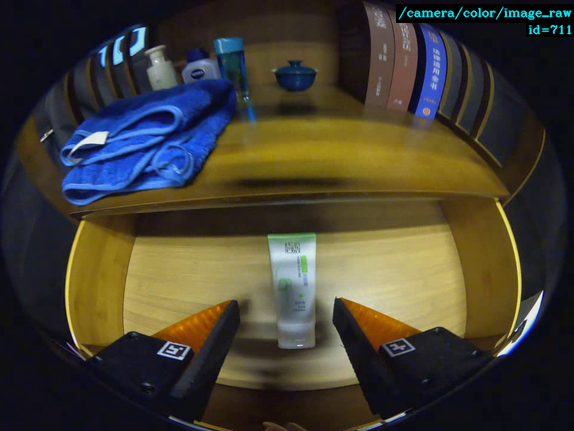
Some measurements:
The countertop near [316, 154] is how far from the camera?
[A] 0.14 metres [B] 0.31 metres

[A] 0.14 metres

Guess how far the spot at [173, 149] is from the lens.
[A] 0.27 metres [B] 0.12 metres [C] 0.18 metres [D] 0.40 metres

[B] 0.12 metres

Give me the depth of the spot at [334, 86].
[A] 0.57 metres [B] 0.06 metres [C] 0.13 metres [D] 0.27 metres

[D] 0.27 metres

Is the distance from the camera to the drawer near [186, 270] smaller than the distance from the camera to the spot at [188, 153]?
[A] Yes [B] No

[B] No

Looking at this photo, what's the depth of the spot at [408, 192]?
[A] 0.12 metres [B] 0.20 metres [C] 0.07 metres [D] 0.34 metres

[A] 0.12 metres

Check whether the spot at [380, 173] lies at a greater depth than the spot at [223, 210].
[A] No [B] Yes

[A] No

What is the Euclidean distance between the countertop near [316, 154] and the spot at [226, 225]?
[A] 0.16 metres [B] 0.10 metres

[A] 0.16 metres

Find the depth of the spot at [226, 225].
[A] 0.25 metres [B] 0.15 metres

[A] 0.25 metres

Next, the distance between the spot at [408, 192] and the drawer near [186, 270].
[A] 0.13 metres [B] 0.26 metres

[B] 0.26 metres

